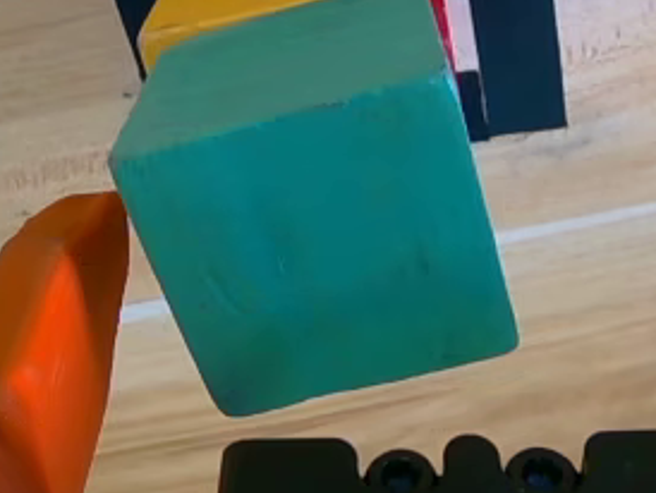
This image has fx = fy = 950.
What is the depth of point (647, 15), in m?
0.227
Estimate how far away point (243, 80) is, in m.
0.118
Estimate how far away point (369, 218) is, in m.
0.111
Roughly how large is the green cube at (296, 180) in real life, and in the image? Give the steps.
Physical size ~ 5.3 cm
Endpoints: (253, 20), (353, 385)
Apparent size = sqrt((353 - 253)**2 + (385 - 20)**2) = 378 px
